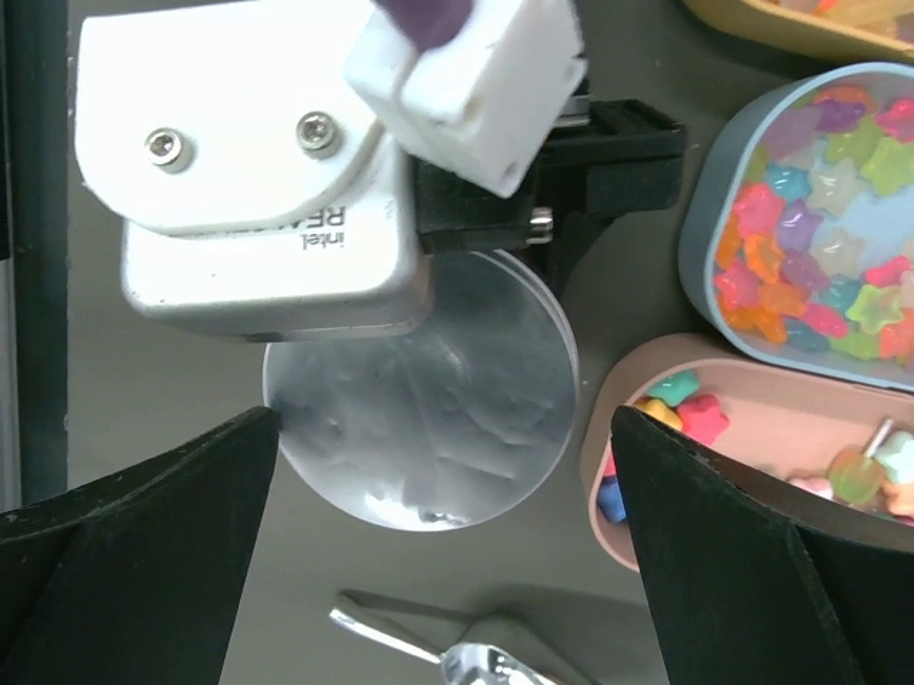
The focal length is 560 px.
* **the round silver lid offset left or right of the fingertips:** Left: 0.5 centimetres.
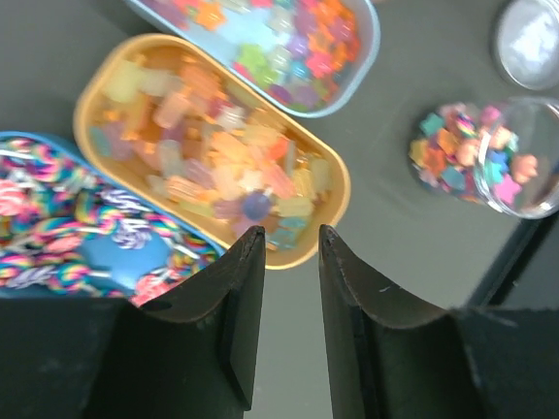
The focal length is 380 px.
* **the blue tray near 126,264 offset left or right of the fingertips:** Left: 12.6 centimetres.
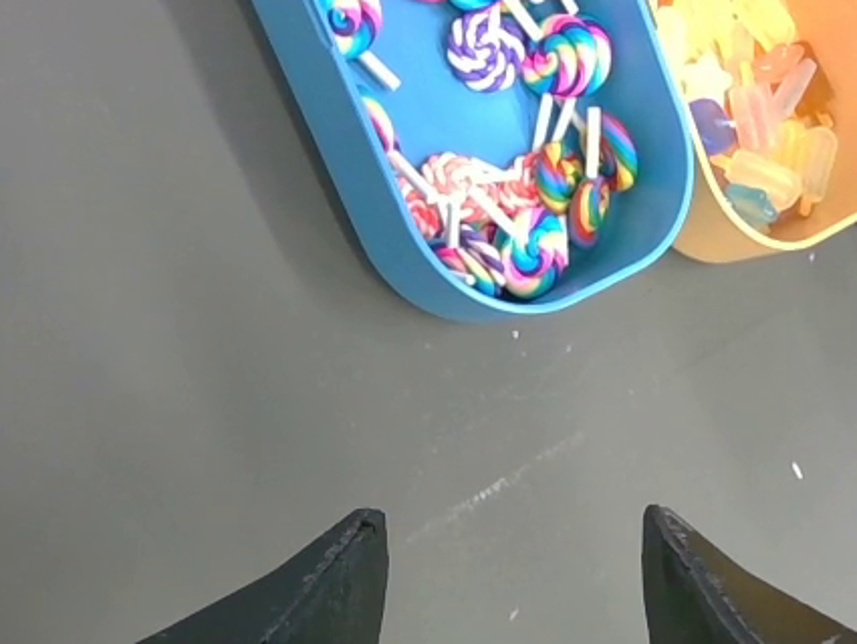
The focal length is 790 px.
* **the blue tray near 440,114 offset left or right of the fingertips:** Left: 2.3 centimetres.
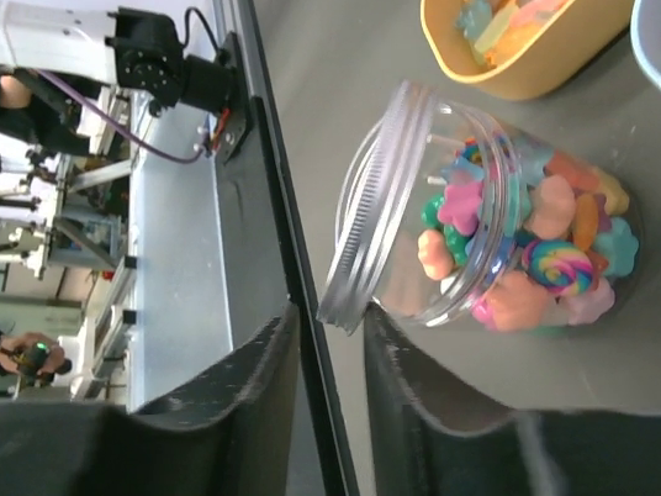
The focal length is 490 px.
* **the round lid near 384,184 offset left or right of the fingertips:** Right: 1.6 centimetres.
